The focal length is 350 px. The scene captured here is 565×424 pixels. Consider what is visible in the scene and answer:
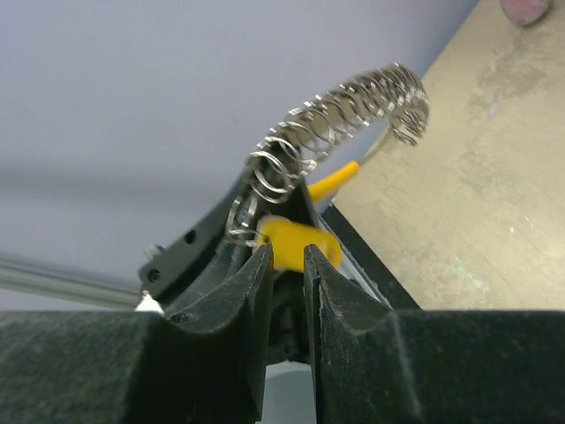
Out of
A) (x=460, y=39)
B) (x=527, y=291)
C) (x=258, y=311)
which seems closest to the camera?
(x=258, y=311)

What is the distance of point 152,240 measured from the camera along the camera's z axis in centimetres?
61.6

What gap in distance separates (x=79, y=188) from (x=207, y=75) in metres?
0.261

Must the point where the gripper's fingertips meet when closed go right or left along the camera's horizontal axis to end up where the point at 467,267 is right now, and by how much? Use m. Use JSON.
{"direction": "right", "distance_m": 0.219}

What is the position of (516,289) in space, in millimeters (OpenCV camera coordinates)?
(246, 78, 370)

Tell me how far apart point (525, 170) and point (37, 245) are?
0.710 metres

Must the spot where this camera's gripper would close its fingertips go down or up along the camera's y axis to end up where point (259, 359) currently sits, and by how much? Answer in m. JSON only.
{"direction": "down", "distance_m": 0.030}

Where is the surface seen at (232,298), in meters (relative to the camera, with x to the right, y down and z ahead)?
(-0.014, 0.021, 0.088)

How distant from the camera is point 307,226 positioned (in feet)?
0.645

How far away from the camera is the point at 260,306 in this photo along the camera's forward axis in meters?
0.111

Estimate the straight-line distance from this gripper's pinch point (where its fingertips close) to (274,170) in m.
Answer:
0.037

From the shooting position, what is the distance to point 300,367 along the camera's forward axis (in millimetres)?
375

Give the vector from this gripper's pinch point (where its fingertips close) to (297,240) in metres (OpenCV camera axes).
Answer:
(0.006, -0.004, 0.024)

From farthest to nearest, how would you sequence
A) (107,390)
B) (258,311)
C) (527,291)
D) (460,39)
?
(460,39) → (527,291) → (258,311) → (107,390)

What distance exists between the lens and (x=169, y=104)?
503 mm

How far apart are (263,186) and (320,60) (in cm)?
44.9

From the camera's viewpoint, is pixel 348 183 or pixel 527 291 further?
pixel 348 183

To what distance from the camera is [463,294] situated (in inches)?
16.26

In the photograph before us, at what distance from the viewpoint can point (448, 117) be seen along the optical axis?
0.513 metres

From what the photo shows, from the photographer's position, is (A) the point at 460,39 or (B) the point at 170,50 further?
(A) the point at 460,39

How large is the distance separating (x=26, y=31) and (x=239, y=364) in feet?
1.700

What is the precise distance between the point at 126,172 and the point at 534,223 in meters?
0.552

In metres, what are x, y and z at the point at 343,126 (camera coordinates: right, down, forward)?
(0.024, -0.039, 0.150)

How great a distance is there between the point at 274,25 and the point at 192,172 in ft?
0.843

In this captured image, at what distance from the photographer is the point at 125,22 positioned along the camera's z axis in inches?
17.04

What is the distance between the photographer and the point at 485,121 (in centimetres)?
46.4

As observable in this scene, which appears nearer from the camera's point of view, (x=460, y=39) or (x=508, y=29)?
(x=508, y=29)
